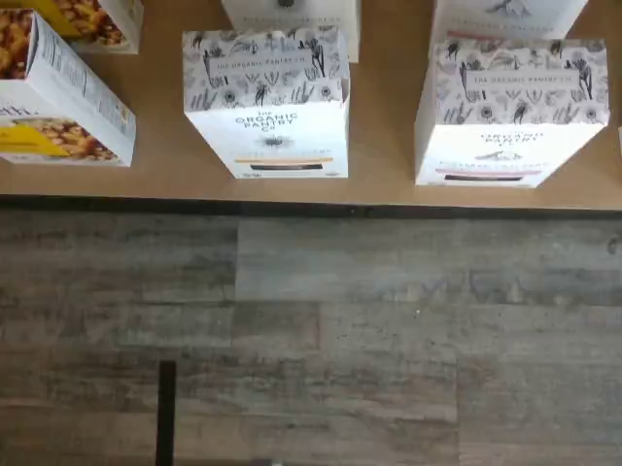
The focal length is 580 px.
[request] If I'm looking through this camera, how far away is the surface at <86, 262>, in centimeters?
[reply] about 68.5cm
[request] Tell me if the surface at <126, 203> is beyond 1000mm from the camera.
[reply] nope
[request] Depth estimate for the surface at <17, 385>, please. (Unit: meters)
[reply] about 0.665m
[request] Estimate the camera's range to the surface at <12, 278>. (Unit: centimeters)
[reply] about 68.9cm
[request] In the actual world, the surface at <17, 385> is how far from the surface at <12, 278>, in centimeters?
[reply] about 12.4cm
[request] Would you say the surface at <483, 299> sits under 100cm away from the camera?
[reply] yep
